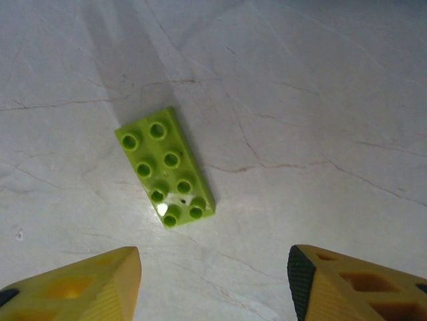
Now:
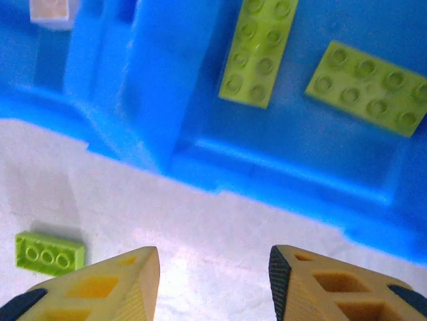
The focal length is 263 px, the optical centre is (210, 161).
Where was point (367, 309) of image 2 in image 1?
on the gripper
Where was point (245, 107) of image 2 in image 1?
out of view
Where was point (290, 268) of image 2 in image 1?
on the gripper
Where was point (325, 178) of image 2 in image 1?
out of view
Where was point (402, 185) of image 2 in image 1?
out of view
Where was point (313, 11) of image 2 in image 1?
out of view
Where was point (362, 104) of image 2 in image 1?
out of view
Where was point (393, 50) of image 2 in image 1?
out of view
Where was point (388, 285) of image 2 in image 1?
on the gripper
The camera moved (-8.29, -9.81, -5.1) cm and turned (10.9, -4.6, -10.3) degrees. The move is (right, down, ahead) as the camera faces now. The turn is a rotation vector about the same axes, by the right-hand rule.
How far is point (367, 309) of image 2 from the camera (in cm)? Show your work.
In image 1: it moves with the camera, so can't triangulate
Estimated depth: about 5.8 cm
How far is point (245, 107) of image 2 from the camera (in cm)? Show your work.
In image 1: out of view, so can't triangulate
Estimated depth: about 18.2 cm
